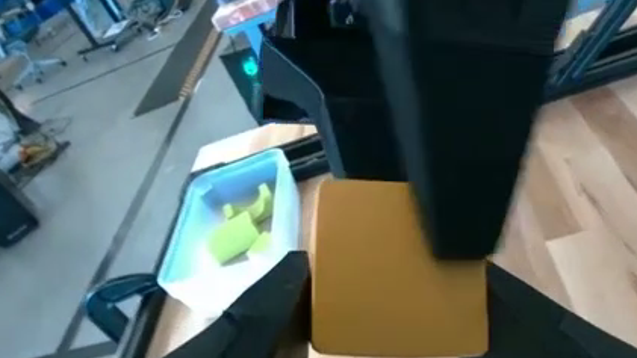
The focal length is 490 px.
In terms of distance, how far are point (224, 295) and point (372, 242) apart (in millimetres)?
428

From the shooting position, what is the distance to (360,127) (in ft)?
0.416

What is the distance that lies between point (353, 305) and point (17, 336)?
2653mm

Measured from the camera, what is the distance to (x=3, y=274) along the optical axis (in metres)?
2.757

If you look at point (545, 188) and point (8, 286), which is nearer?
point (545, 188)

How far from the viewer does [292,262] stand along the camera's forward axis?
9.8 centimetres

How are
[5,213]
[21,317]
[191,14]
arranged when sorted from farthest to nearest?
[191,14] > [5,213] > [21,317]

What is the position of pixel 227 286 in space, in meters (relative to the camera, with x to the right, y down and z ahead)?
(-0.088, 0.105, 0.479)

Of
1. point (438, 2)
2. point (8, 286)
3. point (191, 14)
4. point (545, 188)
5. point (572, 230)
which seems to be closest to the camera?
point (438, 2)

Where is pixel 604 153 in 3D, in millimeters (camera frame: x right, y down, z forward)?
(279, -25, 464)

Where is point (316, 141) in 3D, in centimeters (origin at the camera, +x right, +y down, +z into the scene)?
(-0.1, -5.0, 66.2)

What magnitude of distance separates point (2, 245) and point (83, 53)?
11.202ft

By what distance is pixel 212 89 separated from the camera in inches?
142.55

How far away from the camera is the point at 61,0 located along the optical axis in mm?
5522

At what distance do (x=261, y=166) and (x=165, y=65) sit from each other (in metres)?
4.288

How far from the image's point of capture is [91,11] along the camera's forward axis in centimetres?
565.3

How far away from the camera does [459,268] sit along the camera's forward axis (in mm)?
86

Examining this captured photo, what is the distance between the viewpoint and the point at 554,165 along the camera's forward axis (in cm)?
47.9

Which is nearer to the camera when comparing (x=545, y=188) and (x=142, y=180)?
(x=545, y=188)

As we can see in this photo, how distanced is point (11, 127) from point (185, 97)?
1743mm

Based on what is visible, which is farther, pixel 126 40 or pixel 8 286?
pixel 126 40

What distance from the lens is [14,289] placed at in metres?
2.592

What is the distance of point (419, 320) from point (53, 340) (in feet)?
7.909
